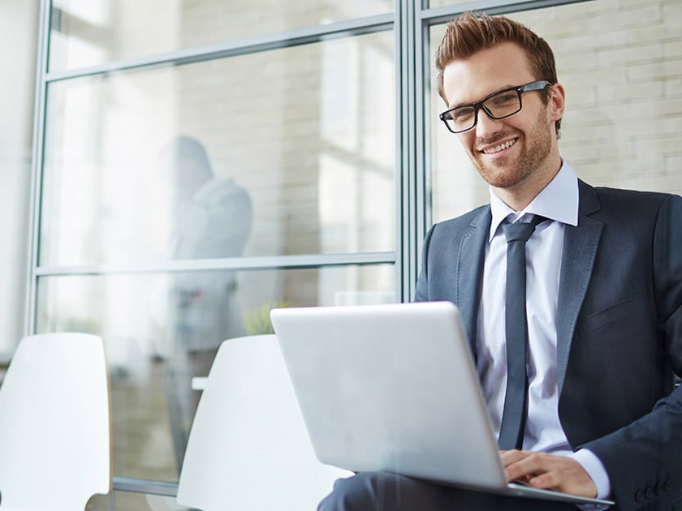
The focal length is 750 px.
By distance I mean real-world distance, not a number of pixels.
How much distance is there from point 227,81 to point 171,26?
320 millimetres

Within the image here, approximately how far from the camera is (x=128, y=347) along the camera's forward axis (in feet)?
7.80

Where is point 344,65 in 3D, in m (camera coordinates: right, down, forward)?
(0.01, -0.55, 2.17)

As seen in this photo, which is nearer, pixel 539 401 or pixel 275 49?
pixel 539 401

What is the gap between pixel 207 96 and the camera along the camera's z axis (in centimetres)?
236

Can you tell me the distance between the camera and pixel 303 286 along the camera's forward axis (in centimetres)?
215

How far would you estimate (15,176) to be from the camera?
3.46 metres

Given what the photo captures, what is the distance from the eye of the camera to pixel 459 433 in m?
0.96

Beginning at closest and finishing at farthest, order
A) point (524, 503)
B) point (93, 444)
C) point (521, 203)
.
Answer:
point (524, 503), point (521, 203), point (93, 444)

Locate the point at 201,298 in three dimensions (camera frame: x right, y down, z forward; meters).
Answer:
(-0.43, 0.13, 2.27)

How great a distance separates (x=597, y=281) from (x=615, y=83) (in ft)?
2.33

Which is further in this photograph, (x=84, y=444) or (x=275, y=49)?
(x=275, y=49)

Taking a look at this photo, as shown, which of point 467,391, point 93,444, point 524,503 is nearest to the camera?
point 467,391

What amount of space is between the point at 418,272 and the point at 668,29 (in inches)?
32.6

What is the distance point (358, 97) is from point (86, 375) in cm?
106

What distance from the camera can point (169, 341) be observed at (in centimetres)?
231

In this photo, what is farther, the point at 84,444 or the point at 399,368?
the point at 84,444

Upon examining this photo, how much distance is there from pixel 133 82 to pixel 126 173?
317 millimetres

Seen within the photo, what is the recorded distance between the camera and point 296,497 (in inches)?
65.1

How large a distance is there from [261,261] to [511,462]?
4.18 ft

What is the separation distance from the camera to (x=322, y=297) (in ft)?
6.92

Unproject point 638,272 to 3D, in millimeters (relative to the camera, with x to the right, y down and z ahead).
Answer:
(506, 28, 1315)

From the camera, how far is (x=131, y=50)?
2508mm
